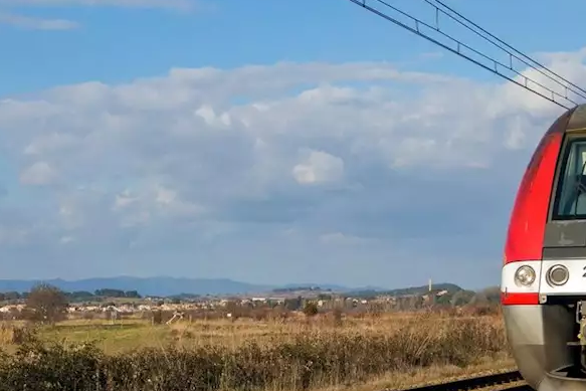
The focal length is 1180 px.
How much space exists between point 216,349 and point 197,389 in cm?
226

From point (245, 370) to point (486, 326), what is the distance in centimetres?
1471

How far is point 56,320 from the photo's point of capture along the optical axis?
50.8 meters

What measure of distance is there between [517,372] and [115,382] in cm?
1008

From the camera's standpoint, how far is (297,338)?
90.9 ft

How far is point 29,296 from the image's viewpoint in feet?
166

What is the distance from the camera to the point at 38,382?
1873cm

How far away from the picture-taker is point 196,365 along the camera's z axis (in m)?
22.3

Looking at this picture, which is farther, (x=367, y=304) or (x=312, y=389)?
(x=367, y=304)

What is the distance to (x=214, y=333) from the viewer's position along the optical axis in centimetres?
3968

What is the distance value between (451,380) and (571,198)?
37.2 feet

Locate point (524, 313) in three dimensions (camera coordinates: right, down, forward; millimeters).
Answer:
(2520, 1293, 13039)

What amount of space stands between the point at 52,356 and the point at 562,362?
9.26 meters

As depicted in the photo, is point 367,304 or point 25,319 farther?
point 367,304

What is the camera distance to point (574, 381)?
13081 mm

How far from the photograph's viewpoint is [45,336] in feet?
96.6

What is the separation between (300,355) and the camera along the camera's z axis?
2515cm

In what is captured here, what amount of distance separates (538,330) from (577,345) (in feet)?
1.64

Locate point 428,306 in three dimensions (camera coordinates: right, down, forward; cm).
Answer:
(772, 633, 6770)

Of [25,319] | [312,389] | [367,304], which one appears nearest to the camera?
[312,389]

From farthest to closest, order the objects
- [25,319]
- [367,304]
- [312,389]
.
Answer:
[367,304] > [25,319] > [312,389]

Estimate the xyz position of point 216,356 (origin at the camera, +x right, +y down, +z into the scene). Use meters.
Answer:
(-1.51, 3.19, 23.17)
